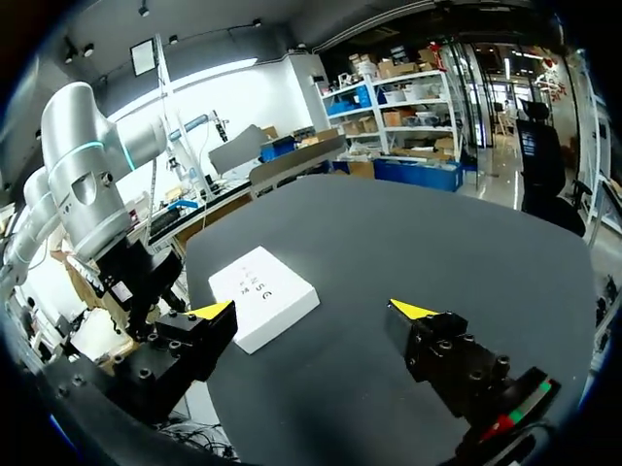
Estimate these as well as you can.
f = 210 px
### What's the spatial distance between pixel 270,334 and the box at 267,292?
about 0.2 ft

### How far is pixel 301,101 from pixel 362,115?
about 3.9 ft

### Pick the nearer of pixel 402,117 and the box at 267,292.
the box at 267,292

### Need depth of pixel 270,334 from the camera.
about 0.8 ft

